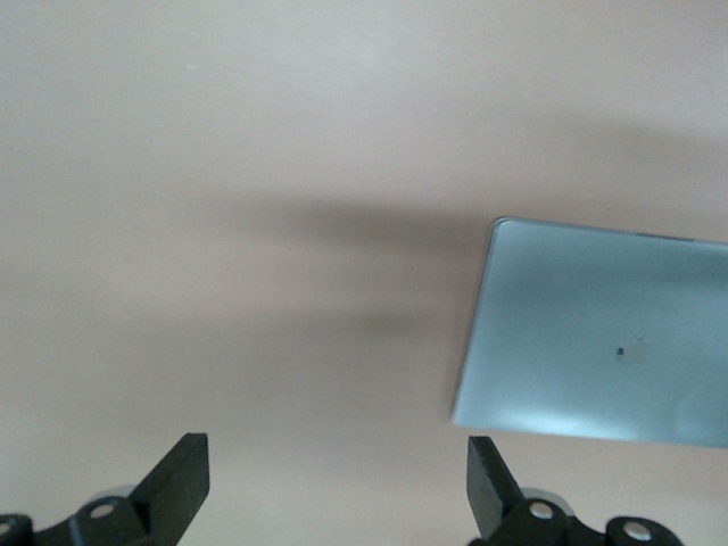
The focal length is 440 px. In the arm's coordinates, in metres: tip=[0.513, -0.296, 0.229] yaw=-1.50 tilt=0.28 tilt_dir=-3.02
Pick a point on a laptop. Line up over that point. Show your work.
Laptop: pixel (597, 340)
Where the gripper would land: (350, 253)
Gap right in the picture: about 0.225 m
Gap up in the picture: about -0.088 m
Picture right, in the arm's axes = (cos(yaw), sin(yaw)) = (cos(-1.50), sin(-1.50)) = (0.071, -0.997)
Picture up, in the arm's axes = (-sin(yaw), cos(yaw)) = (0.997, 0.071)
Move = gap right * picture right + gap up * picture up = 0.225 * (0.071, -0.997) + (-0.088) * (0.997, 0.071) = (-0.072, -0.231) m
Target = tip + move = (0.513, -0.296) + (-0.072, -0.231) = (0.441, -0.527) m
Length of the move = sqrt((-0.072)^2 + (-0.231)^2) = 0.242 m
Lined up before moving (within 0.02 m)? 0.242 >= 0.02, so no
